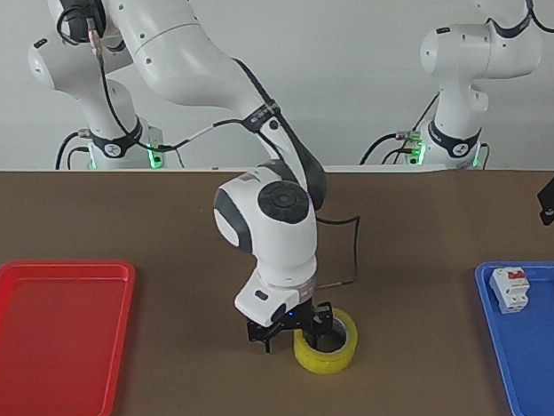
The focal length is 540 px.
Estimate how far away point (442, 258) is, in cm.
111.2
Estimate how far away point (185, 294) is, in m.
1.048
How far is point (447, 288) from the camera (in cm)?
107.1
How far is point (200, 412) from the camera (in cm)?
91.0
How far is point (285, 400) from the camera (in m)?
0.925
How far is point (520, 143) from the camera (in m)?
2.032
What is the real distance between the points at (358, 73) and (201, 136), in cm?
58.7
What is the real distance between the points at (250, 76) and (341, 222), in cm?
43.9
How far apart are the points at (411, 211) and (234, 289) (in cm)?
42.8
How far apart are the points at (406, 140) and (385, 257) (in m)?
0.477
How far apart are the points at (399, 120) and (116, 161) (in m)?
1.047
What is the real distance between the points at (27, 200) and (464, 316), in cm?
94.2
